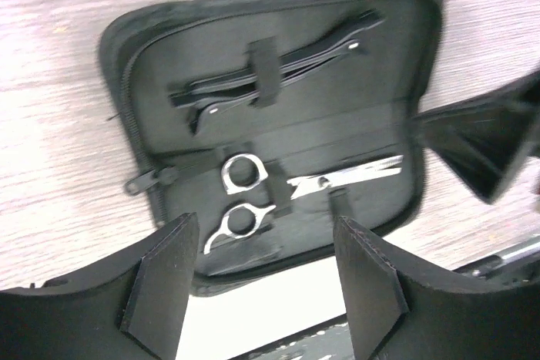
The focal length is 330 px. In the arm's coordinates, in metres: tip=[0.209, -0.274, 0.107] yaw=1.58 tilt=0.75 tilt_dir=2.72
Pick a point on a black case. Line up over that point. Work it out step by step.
Black case: at (331, 123)
Going straight down, the gripper lands at: (222, 187)
Offset right in the image: about 0.082 m
Offset up in the image: about 0.041 m
Image right, in the arm's axes = (cos(yaw), sin(yaw)) = (cos(1.58), sin(1.58)) = (-0.009, 1.000)
Image up, in the arm's axes = (-sin(yaw), cos(yaw)) = (-1.000, -0.009)
Move = offset right * image right + offset up * image up = 0.082 * (-0.009, 1.000) + 0.041 * (-1.000, -0.009) = (-0.042, 0.082) m
Target = tip + move = (0.209, -0.274) + (-0.042, 0.082) = (0.167, -0.192) m
Distance to move = sqrt((-0.042)^2 + 0.082^2) = 0.092 m
Lined up already (within 0.02 m)? 0.092 >= 0.02, so no
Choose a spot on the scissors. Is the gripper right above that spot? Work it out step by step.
Scissors: at (313, 183)
Going straight down, the gripper lands at: (222, 187)
Offset right in the image: about 0.069 m
Offset up in the image: about -0.003 m
Image right, in the arm's axes = (cos(yaw), sin(yaw)) = (cos(1.58), sin(1.58)) = (-0.009, 1.000)
Image up, in the arm's axes = (-sin(yaw), cos(yaw)) = (-1.000, -0.009)
Move = offset right * image right + offset up * image up = 0.069 * (-0.009, 1.000) + (-0.003) * (-1.000, -0.009) = (0.002, 0.069) m
Target = tip + move = (0.209, -0.274) + (0.002, 0.069) = (0.211, -0.205) m
Distance to move = sqrt(0.002^2 + 0.069^2) = 0.069 m
Lined up (within 0.02 m)? 0.069 >= 0.02, so no
